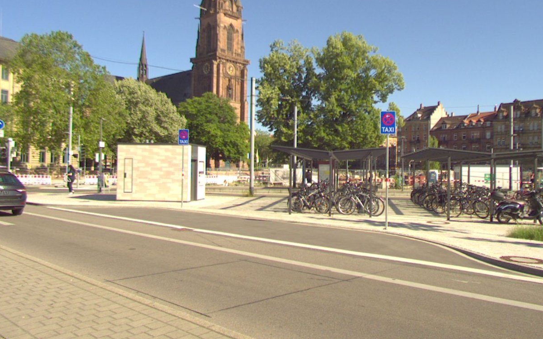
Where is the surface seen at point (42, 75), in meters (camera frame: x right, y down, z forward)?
(-30.66, -12.35, 62.32)

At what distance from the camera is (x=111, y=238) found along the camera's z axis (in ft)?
34.9

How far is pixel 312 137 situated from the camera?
62103mm

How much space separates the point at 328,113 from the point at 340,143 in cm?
476

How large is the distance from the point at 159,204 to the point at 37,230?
389 inches

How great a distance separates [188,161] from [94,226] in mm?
9561

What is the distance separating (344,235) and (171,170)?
13.3 metres

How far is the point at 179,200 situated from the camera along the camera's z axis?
2240cm

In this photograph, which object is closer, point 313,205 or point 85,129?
point 313,205

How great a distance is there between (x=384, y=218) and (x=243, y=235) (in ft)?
22.7

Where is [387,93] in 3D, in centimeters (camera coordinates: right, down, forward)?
(1596, -1007, 6023)

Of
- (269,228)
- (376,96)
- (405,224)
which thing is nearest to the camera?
(269,228)

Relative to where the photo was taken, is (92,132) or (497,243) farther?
(92,132)

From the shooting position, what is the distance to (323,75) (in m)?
64.6

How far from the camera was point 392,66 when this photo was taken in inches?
2251

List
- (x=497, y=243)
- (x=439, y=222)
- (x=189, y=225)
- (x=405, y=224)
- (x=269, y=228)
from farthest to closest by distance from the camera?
1. (x=439, y=222)
2. (x=405, y=224)
3. (x=189, y=225)
4. (x=269, y=228)
5. (x=497, y=243)

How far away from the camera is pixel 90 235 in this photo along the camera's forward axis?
1093cm

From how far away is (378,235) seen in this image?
1116cm

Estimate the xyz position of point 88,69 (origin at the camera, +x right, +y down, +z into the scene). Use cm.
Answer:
(-2615, -1400, 6601)

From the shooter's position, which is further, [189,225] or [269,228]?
[189,225]

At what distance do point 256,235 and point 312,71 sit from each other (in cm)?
5658

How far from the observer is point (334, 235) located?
1117 centimetres

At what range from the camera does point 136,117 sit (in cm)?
7088
